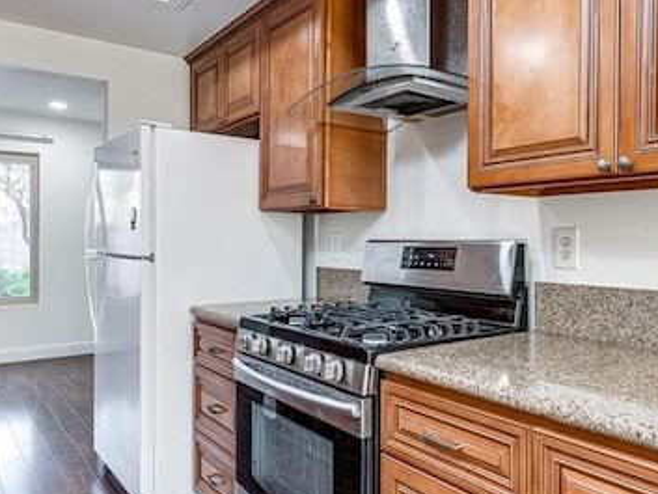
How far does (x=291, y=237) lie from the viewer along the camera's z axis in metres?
2.91

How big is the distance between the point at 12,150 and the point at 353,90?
477 centimetres

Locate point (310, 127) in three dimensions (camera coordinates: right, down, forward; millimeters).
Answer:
(-70, -488, 2447)

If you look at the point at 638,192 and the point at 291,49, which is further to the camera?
the point at 291,49

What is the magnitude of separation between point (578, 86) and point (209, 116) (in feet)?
8.00

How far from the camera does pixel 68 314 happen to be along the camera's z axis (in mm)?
6008

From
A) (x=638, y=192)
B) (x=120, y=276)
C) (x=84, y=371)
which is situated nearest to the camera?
(x=638, y=192)

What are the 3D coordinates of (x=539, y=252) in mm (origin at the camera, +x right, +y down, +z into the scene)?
(678, 18, 1853)

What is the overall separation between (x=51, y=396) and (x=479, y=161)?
13.4ft

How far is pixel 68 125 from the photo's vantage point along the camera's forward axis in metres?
5.96

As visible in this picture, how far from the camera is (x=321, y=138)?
7.88ft

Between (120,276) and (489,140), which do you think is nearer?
(489,140)

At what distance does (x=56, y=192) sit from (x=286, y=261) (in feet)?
12.8

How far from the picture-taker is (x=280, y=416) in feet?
6.11

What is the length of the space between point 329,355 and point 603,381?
717 millimetres

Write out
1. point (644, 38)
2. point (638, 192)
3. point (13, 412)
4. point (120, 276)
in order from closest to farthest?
point (644, 38) < point (638, 192) < point (120, 276) < point (13, 412)

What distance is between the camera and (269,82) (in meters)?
2.74

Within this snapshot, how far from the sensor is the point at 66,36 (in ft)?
11.2

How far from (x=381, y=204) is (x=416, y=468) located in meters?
1.34

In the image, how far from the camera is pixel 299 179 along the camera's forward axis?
98.1 inches

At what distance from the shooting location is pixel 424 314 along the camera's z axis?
2.08 metres

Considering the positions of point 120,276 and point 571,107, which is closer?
point 571,107

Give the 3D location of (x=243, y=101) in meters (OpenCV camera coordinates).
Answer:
(-0.42, -0.72, 3.01)
